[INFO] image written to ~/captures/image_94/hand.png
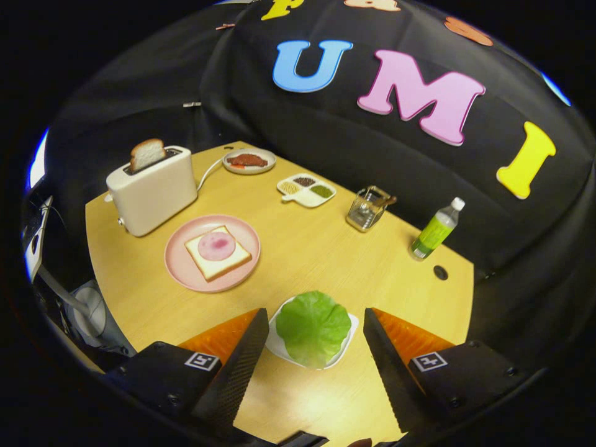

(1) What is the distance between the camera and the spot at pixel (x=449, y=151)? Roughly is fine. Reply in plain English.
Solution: Roughly 441 millimetres from the viewpoint.
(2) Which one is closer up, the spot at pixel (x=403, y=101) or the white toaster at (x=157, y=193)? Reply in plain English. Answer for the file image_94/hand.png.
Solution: It's the white toaster at (x=157, y=193).
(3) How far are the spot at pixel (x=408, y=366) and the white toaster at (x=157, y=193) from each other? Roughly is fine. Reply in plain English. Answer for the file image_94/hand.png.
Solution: I'd say 513 millimetres.
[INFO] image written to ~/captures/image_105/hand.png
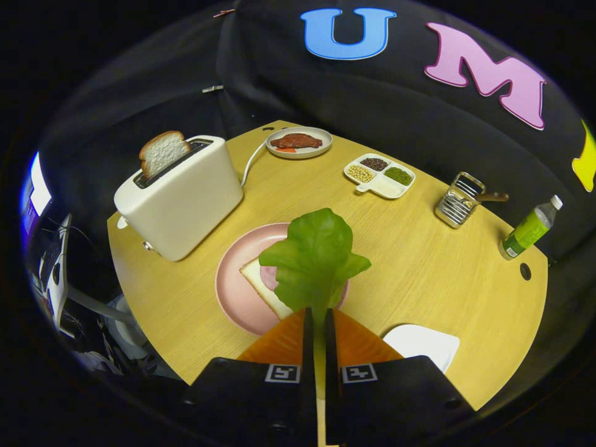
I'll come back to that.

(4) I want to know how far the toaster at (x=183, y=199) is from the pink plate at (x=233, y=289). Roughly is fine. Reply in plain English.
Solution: About 184 millimetres.
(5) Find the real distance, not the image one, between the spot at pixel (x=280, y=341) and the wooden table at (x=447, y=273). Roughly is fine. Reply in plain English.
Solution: Estimated: 332 millimetres.
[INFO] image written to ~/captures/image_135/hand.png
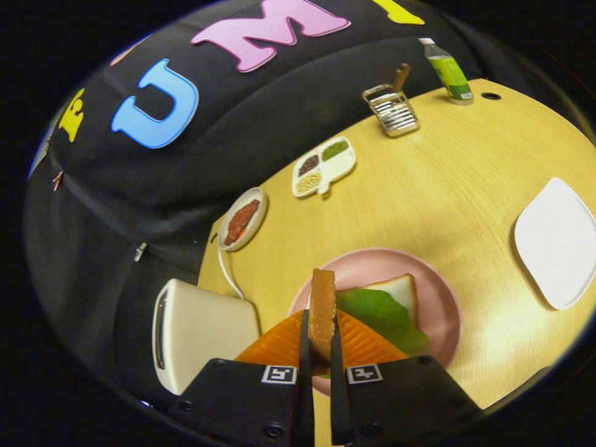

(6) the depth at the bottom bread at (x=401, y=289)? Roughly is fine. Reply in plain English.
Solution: Depth: 170 millimetres.
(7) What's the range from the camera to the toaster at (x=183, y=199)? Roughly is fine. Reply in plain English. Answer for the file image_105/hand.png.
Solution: Roughly 292 millimetres.
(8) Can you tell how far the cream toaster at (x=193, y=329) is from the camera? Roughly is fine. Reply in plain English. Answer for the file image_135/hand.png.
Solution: The camera is 199 millimetres from the cream toaster at (x=193, y=329).
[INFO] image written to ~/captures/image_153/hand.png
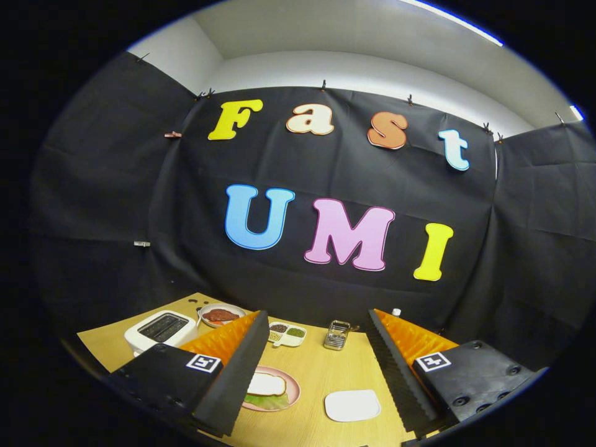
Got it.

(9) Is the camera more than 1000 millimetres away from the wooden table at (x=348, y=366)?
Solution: no
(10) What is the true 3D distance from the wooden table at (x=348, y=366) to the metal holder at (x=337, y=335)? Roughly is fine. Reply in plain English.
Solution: Straight line: 142 millimetres.
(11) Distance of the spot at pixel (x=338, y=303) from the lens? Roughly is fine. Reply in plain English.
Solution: It's 802 millimetres away.
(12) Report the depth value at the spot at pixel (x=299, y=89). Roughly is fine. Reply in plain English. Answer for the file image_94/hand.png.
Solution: Depth: 608 millimetres.
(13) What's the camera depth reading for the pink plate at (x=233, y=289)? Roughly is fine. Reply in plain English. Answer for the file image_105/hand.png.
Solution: 302 millimetres, roughly.
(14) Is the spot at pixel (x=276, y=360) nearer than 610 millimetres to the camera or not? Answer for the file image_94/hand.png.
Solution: yes
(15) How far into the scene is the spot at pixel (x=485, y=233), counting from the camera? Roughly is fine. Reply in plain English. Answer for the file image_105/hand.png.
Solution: The spot at pixel (x=485, y=233) sits about 317 millimetres away.
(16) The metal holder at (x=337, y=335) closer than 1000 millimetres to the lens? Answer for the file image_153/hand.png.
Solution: yes
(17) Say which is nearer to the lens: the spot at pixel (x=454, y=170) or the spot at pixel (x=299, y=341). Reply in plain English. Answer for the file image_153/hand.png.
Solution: Looks like the spot at pixel (x=299, y=341).
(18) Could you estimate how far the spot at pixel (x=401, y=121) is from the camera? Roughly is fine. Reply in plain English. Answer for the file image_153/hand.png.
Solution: Looks like 790 millimetres.
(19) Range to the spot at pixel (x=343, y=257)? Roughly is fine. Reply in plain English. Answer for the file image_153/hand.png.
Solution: I'd say 805 millimetres.
